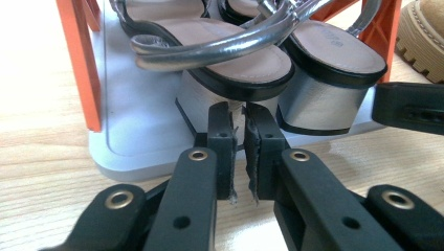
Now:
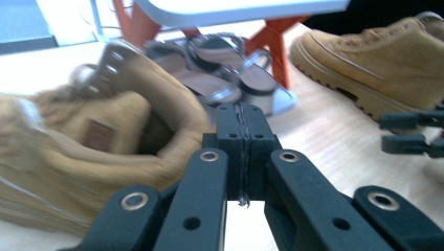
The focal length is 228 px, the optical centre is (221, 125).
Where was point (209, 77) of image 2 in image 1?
[227, 27]
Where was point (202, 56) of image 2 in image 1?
[234, 6]
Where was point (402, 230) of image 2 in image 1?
on the gripper
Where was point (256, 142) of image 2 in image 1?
on the gripper
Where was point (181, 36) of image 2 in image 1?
out of view
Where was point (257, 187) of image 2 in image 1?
on the gripper
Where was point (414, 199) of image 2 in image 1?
out of view
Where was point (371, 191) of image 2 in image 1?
on the gripper
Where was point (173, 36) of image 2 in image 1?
out of view
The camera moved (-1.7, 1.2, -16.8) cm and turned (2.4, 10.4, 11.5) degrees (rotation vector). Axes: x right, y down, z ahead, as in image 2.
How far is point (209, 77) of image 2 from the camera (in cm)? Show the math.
Match in image 1: (227, 27)
Lens distortion: small
With the camera's turn undone = (227, 27) rotated by (-2.4, -10.4, -11.5) degrees = (167, 41)
Shift in x = 167 - 209 = -42 px
Pixels from centre = 167 - 221 = -54 px
Depth = (focal length · move right - pixels from centre · move ahead) / shift = (228 · (-1.7) - (-54) · (-16.8)) / (-42) = (-387.6 - 907.2) / (-42) = -1294.8 / (-42) = 30.8 cm
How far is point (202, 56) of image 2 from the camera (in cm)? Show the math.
Match in image 1: (234, 6)
Lens distortion: small
With the camera's turn undone = (234, 6) rotated by (-2.4, -10.4, -11.5) degrees = (170, 20)
Shift in y = 20 - 56 = -36 px
Pixels from centre = 20 - 125 = -105 px
Depth = (focal length · move down - pixels from centre · move ahead) / shift = (228 · 1.2 - (-105) · (-16.8)) / (-36) = (273.6 - 1764) / (-36) = -1490.4 / (-36) = 41.4 cm
